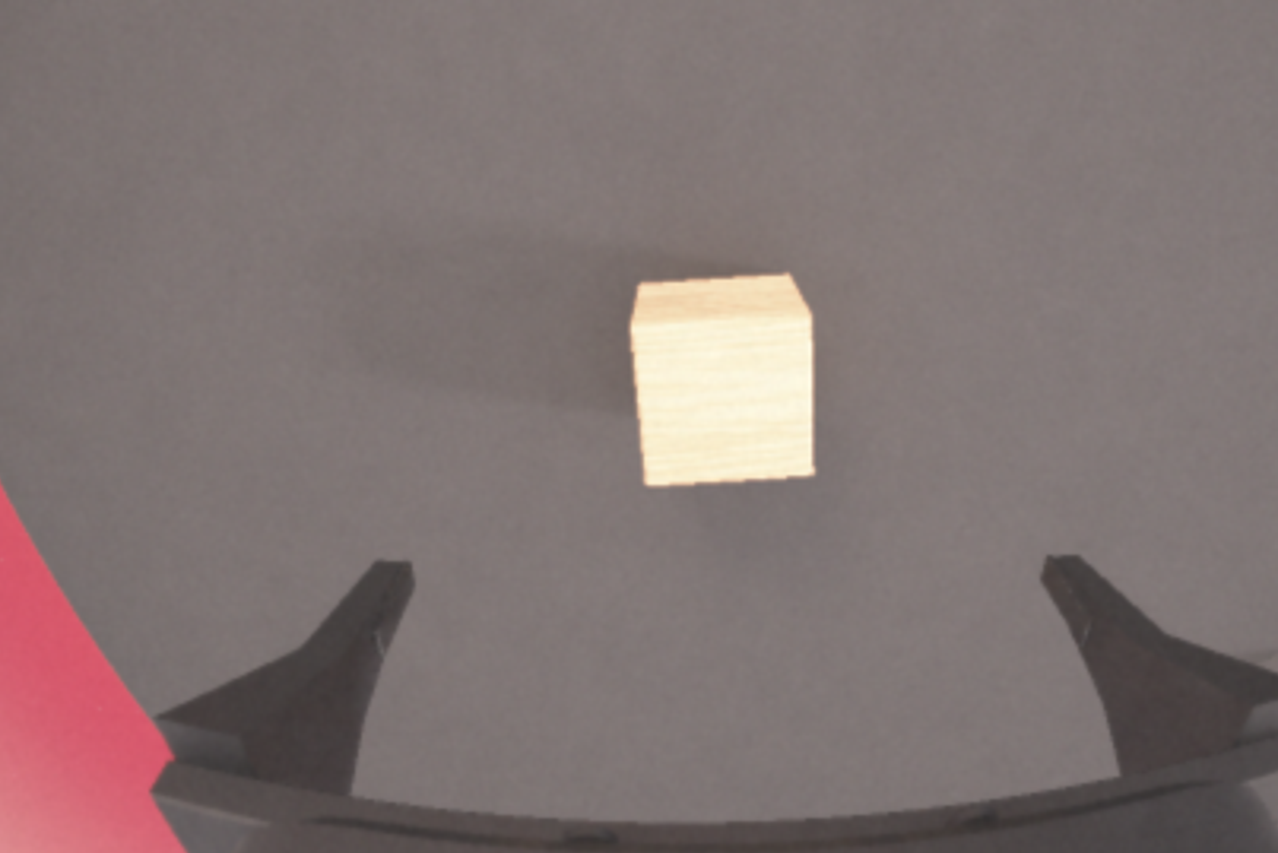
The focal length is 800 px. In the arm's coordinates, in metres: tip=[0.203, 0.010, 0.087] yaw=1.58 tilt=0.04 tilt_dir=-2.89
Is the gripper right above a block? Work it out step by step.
Block: at (724, 378)
Where the gripper would land: (718, 398)
Gap right in the image: about 0.002 m
Gap up in the image: about 0.005 m
Image right, in the arm's axes = (cos(yaw), sin(yaw)) = (cos(1.58), sin(1.58)) = (-0.009, 1.000)
Image up, in the arm's axes = (-sin(yaw), cos(yaw)) = (-1.000, -0.009)
Move = gap right * image right + gap up * image up = 0.002 * (-0.009, 1.000) + 0.005 * (-1.000, -0.009) = (-0.005, 0.002) m
Goal = tip + move = (0.203, 0.010) + (-0.005, 0.002) = (0.198, 0.012) m
Length of the move = sqrt((-0.005)^2 + 0.002^2) = 0.005 m
Lined up (within 0.02 m)? 0.005 < 0.02, so yes
